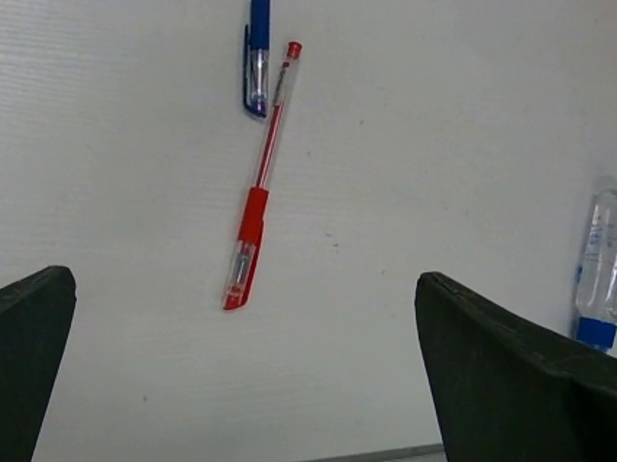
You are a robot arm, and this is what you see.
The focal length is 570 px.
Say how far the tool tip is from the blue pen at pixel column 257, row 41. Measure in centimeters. roughly 18.5 centimeters
